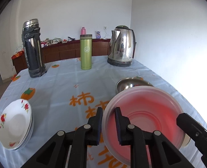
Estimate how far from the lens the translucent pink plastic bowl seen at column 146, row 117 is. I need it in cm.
Roughly 13.2 centimeters.
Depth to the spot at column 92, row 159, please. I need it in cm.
Roughly 12.6 centimeters.
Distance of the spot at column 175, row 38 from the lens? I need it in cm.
Roughly 99.9 centimeters.
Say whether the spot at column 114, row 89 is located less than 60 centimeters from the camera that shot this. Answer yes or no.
Yes.
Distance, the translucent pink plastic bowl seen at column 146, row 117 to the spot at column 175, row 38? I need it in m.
Roughly 1.723 meters.
